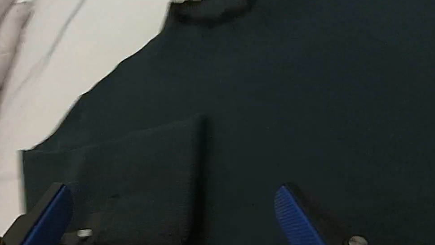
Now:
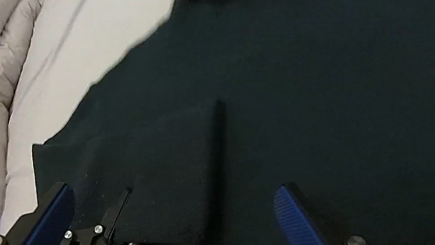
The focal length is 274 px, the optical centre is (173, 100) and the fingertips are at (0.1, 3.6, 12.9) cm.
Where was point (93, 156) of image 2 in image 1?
[83, 159]
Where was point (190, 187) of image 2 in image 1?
[176, 193]
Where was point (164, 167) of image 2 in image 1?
[151, 174]
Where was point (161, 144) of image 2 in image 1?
[149, 153]
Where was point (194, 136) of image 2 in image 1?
[180, 146]
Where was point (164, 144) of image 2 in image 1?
[151, 154]
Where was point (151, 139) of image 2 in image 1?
[139, 148]
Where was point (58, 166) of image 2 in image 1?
[46, 171]
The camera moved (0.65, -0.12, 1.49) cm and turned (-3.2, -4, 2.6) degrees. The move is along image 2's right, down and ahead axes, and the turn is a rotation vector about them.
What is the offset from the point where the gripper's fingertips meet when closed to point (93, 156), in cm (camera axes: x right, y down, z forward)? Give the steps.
Match in image 1: (83, 159)
Lens distortion: too large to triangulate
Estimated depth: about 26.9 cm
Right of the camera: about -8.2 cm
Down from the camera: about 5.6 cm
From the fingertips = (right, down, depth) - fingertips = (-8.2, 5.6, 26.9) - (0.1, 3.6, 12.9) = (-8.3, 2.0, 14.0) cm
Between the fingers? no
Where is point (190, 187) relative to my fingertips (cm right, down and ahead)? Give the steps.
Match in image 1: (176, 193)
Lens distortion: too large to triangulate
Estimated depth: about 17.0 cm
Right of the camera = (x - centre x) * depth / focal length = (190 - 173) * 17.0 / 274 = 1.1 cm
Down from the camera = (y - centre y) * depth / focal length = (187 - 100) * 17.0 / 274 = 5.4 cm
From the fingertips = (right, down, depth) - fingertips = (1.1, 5.4, 17.0) - (0.1, 3.6, 12.9) = (1.0, 1.8, 4.1) cm
Between the fingers? no
